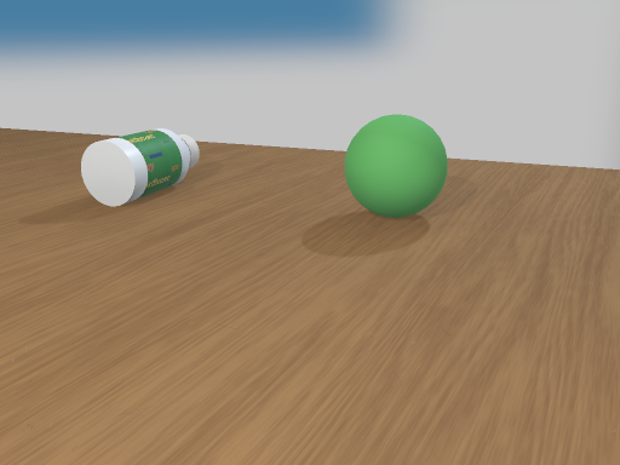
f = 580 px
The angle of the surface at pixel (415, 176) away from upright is 0°.
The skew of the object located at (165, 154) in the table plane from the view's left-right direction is 68°.
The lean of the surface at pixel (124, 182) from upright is 0°.
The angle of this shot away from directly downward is 72°.
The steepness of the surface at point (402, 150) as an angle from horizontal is 63°.
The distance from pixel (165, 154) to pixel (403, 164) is 7.7 inches.
